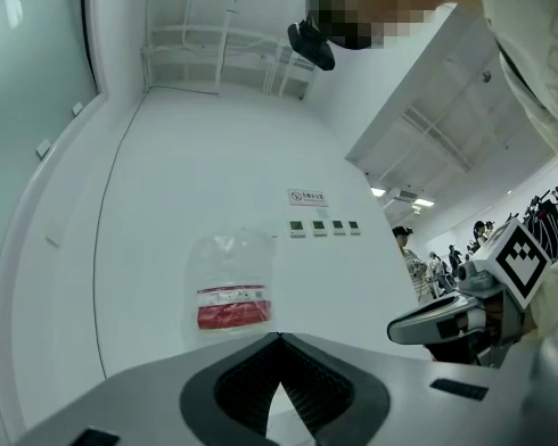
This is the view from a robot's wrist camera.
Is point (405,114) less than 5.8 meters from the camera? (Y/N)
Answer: Y
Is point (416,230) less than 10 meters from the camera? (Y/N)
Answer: Y
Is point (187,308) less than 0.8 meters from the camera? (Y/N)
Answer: Y
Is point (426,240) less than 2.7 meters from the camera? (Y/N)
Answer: N
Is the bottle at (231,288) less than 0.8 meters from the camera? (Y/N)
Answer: Y
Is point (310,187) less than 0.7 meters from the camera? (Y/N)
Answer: N
